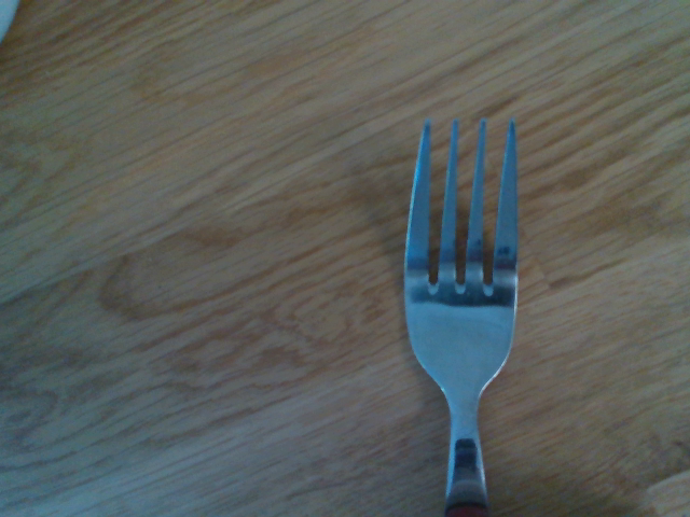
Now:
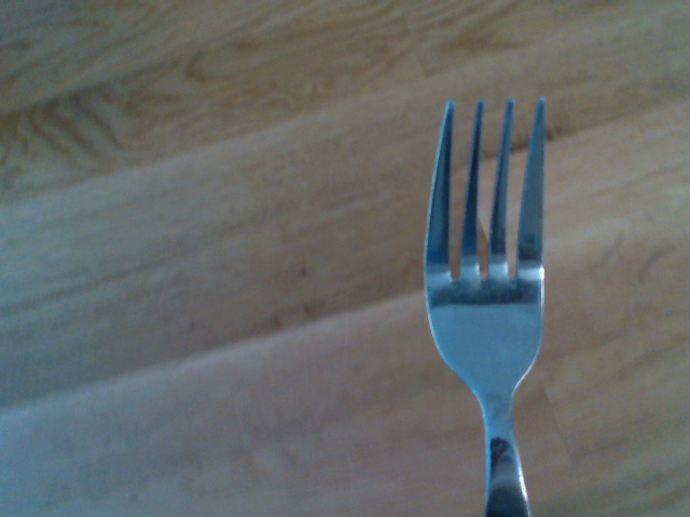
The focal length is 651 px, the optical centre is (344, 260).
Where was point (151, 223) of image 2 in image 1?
out of view
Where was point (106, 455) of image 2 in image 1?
out of view
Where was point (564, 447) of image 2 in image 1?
out of view
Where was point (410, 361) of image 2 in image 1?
out of view
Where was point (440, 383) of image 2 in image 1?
out of view
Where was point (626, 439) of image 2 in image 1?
out of view
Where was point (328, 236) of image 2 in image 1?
out of view
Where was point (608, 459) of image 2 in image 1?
out of view
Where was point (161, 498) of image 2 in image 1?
out of view
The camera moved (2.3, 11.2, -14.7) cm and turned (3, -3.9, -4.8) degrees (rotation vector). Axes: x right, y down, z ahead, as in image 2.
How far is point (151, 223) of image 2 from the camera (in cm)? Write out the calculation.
Match in image 1: out of view, so can't triangulate
Depth by eye ≈ 29.9 cm
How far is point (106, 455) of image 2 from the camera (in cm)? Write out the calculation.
Match in image 1: out of view, so can't triangulate
Depth by eye ≈ 27.5 cm
